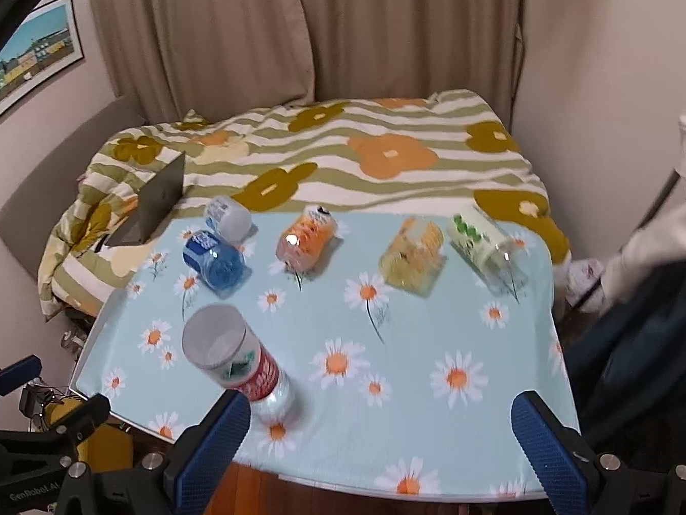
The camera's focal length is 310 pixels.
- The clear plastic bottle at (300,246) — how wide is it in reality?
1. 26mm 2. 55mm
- 2
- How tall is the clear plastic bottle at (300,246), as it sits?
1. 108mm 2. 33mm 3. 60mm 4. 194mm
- 3
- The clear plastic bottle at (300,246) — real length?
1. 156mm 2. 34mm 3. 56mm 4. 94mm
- 4
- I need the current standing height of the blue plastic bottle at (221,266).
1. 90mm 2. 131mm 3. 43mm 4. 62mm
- 4
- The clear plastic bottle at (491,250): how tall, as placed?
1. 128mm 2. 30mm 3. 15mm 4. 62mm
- 4
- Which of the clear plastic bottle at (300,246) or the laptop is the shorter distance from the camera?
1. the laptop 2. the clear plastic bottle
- 2
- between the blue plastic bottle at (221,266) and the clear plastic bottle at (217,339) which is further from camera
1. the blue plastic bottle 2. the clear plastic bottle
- 1
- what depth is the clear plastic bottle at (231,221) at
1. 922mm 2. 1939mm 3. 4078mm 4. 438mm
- 4
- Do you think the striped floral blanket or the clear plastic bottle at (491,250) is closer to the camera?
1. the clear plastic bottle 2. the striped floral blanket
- 1
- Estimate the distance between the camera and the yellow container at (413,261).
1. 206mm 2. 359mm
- 2
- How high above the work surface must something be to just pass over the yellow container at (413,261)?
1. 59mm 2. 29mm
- 1
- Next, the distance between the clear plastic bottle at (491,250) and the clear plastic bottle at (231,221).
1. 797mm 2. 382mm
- 2
